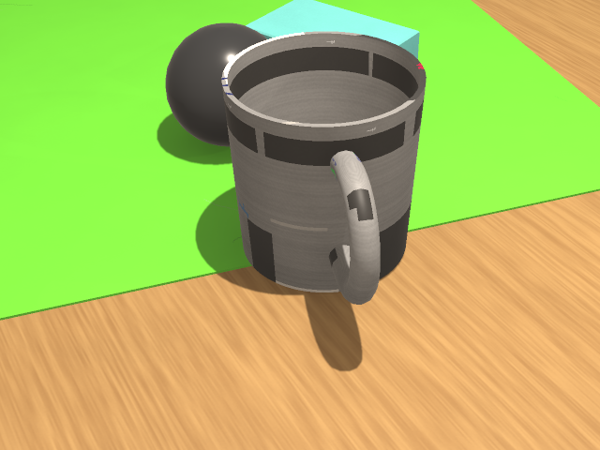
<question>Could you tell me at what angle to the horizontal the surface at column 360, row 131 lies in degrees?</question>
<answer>88</answer>
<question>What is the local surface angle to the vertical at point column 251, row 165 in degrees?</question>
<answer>3</answer>
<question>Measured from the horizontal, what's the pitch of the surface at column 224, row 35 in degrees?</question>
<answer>11</answer>
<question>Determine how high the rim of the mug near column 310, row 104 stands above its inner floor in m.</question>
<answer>0.071</answer>
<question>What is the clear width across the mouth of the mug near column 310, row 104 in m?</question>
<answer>0.070</answer>
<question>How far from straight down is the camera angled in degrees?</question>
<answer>53</answer>
